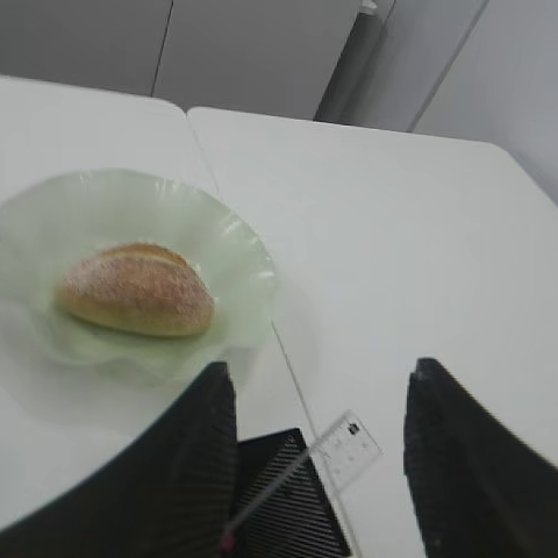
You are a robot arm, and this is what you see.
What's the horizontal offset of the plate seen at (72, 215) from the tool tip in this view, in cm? Just about 19.8 cm to the left.
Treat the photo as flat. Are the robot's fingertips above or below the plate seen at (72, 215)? The robot's fingertips appear below the plate seen at (72, 215) in the photo.
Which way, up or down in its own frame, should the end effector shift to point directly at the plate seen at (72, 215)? Move the gripper down.
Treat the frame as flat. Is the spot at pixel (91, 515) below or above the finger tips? In the frame, the spot at pixel (91, 515) is below the finger tips.
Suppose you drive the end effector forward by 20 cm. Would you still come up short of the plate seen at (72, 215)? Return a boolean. true
